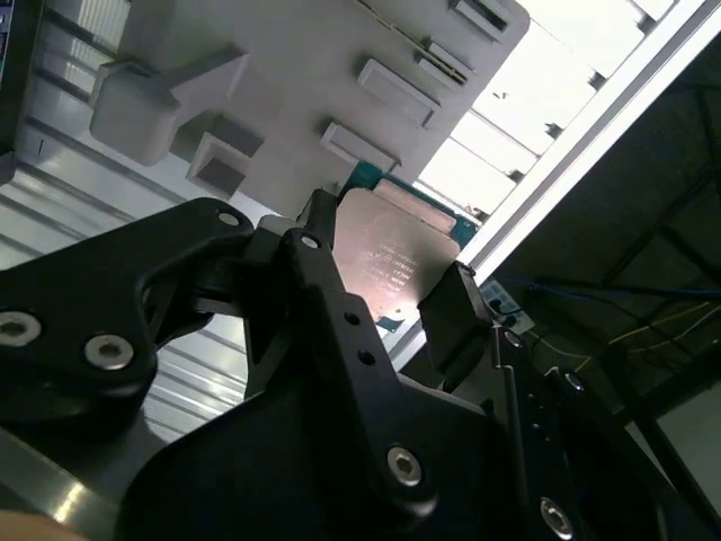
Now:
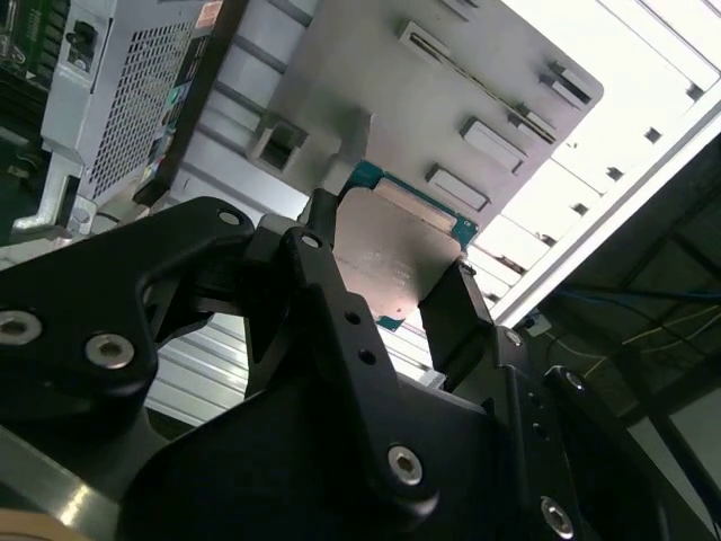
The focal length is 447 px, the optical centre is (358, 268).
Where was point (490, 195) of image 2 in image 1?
[402, 157]
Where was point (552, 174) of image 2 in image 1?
[478, 132]
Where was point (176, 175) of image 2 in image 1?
[22, 133]
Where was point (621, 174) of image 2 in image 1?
[561, 130]
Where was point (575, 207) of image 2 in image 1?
[510, 175]
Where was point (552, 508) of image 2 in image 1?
on the gripper
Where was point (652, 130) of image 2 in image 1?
[597, 74]
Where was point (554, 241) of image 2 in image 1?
[487, 216]
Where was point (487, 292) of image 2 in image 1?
hidden
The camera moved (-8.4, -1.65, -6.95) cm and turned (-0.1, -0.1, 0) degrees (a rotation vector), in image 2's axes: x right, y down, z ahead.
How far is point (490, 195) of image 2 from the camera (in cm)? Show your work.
Same point in image 1: (402, 157)
Lens distortion: small
Without the rotation = (402, 157) rotated by (0.1, 0.1, 0) degrees = (403, 156)
Shift in x = 403 - 490 = -87 px
Pixels from centre = 403 - 358 = 45 px
Depth = (focal length * move right - pixels from centre * move ahead) / shift = (447 * (-8.4) - 45 * (-6.95)) / (-87) = (-3754.8 - (-312.75)) / (-87) = -3442.05 / (-87) = 39.6 cm
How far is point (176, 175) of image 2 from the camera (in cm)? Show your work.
Same point in image 1: (22, 133)
Lens distortion: small
Without the rotation = (22, 133) rotated by (0.1, 0.1, 0) degrees = (23, 132)
Shift in x = 23 - 176 = -153 px
Pixels from centre = 23 - 358 = -335 px
Depth = (focal length * move right - pixels from centre * move ahead) / shift = (447 * (-8.4) - (-335) * (-6.95)) / (-153) = (-3754.8 - 2328.25) / (-153) = -6083.05 / (-153) = 39.8 cm
